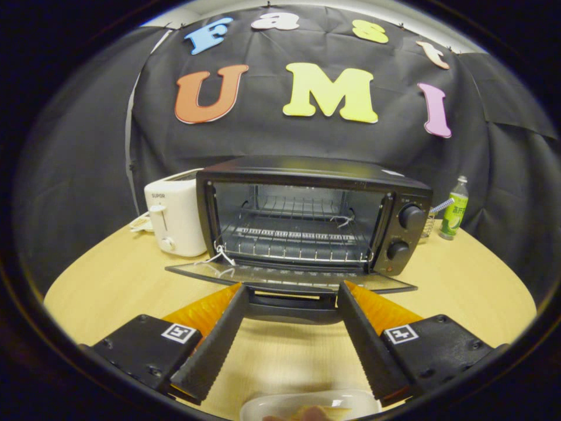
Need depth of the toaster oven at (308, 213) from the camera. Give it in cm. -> Around 44 centimeters
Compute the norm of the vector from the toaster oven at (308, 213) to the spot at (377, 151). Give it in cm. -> Around 40 centimeters
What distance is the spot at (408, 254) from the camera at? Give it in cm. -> Around 23 centimeters
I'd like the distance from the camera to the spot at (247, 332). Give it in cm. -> Around 19 centimeters
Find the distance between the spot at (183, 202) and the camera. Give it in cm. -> Around 28 centimeters
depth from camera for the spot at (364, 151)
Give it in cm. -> Around 59 centimeters
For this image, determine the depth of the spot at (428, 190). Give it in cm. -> Around 20 centimeters
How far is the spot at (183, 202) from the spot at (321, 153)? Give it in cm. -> Around 48 centimeters
